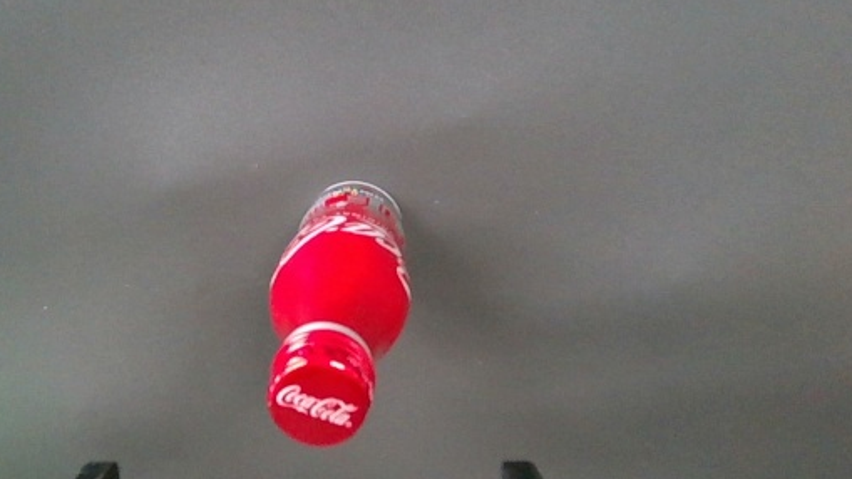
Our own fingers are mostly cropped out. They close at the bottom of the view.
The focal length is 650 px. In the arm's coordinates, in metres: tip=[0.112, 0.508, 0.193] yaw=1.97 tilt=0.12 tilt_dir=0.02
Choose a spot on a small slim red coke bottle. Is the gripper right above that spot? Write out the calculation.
Small slim red coke bottle: pixel (338, 285)
Spot straight below the gripper: (311, 434)
Error right in the image: about 0.005 m
Error up in the image: about 0.026 m
Image right, in the arm's axes = (cos(yaw), sin(yaw)) = (cos(1.97), sin(1.97)) = (-0.389, 0.921)
Image up, in the arm's axes = (-sin(yaw), cos(yaw)) = (-0.921, -0.389)
Move = error right * image right + error up * image up = 0.005 * (-0.389, 0.921) + 0.026 * (-0.921, -0.389) = (-0.026, -0.006) m
Goal = tip + move = (0.112, 0.508) + (-0.026, -0.006) = (0.086, 0.502) m
Distance to move = sqrt((-0.026)^2 + (-0.006)^2) = 0.027 m
Lined up (within 0.02 m)? 0.027 >= 0.02, so no
